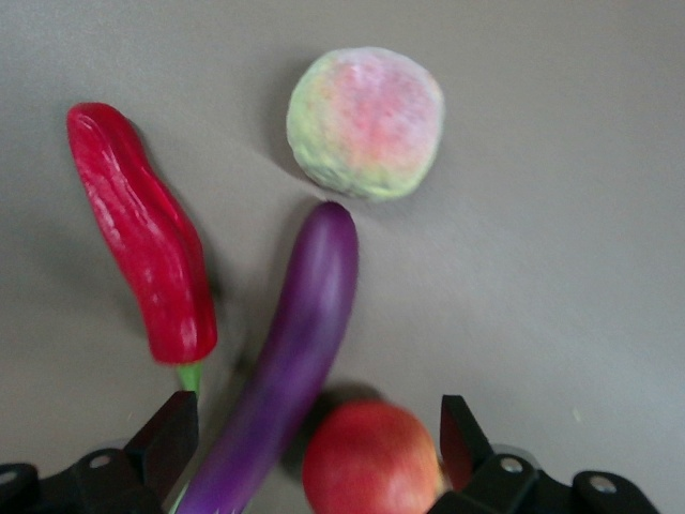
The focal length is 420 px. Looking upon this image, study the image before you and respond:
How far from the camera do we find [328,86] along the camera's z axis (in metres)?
0.172

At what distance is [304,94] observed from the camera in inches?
7.12

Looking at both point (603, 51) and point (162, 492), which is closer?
point (162, 492)

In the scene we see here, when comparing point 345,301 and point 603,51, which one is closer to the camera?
point 345,301

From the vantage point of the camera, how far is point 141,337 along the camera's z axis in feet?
0.743

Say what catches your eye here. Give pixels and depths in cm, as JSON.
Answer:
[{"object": "yellowish-green fruit", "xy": [366, 123], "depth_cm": 17.2}, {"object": "eggplant", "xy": [305, 321], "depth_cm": 20.7}, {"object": "red fruit", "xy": [369, 460], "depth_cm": 20.1}, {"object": "red chili", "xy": [139, 236], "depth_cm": 18.7}]

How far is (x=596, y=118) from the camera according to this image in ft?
0.865

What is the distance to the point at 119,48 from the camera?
0.202 metres

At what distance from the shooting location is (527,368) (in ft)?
0.941

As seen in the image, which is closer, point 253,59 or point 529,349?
point 253,59

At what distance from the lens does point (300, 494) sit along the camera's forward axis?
0.263 meters

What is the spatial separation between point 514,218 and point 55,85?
0.862ft

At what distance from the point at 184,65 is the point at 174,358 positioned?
14.6cm

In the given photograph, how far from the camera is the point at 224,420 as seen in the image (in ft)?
0.803

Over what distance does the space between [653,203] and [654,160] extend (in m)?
0.030

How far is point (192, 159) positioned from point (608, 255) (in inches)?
10.85

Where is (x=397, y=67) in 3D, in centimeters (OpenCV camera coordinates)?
(2.2, -8.2, 17.5)

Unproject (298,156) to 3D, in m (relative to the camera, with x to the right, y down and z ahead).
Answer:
(-0.023, -0.050, 0.198)
